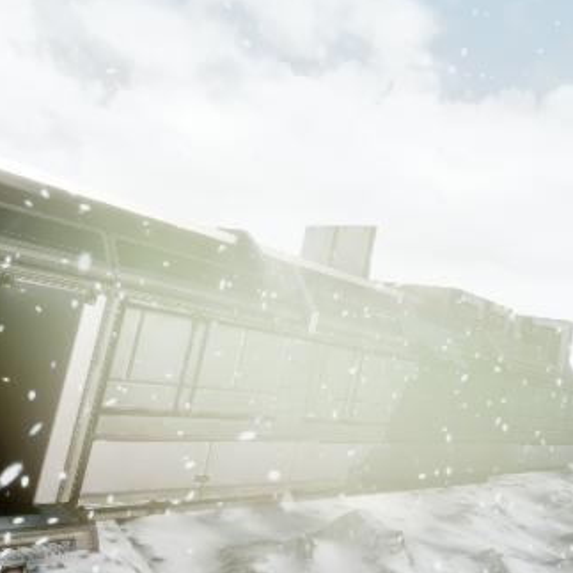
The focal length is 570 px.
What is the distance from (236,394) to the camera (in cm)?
917

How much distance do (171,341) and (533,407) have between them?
12.1m

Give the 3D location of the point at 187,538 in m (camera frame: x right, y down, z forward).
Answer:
(-1.26, 3.37, 7.90)

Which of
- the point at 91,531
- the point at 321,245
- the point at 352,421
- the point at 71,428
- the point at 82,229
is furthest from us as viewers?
the point at 321,245

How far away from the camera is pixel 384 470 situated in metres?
11.7

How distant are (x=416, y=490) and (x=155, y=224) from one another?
794 centimetres

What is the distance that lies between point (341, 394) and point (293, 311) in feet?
5.99

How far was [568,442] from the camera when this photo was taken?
17993 millimetres

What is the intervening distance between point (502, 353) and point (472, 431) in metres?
2.16

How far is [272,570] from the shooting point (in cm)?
708

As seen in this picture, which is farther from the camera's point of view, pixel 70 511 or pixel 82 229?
pixel 82 229

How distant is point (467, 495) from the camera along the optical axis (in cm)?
1292

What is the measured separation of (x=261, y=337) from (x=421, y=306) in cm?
868

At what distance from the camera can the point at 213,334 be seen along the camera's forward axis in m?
8.81

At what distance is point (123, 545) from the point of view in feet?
24.6

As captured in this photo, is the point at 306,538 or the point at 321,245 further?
the point at 321,245

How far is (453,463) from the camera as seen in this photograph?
13.4 metres

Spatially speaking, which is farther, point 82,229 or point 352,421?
point 352,421

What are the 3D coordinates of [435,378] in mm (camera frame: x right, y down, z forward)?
(3470, 2134, 12684)

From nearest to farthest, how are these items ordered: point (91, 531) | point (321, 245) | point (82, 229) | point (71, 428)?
point (91, 531)
point (71, 428)
point (82, 229)
point (321, 245)

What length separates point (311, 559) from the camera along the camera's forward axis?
24.0ft

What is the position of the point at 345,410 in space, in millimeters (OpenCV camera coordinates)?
(1181, 2382, 10807)

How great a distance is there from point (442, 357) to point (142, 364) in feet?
25.8
